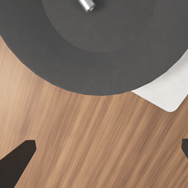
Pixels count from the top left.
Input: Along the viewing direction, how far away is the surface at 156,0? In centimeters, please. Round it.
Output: 13
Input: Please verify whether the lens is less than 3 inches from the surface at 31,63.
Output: No.
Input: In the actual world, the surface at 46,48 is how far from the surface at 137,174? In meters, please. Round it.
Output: 0.19
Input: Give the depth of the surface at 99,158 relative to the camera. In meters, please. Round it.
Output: 0.19
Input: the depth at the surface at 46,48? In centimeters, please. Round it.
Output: 14
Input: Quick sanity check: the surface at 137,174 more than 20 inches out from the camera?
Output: No.
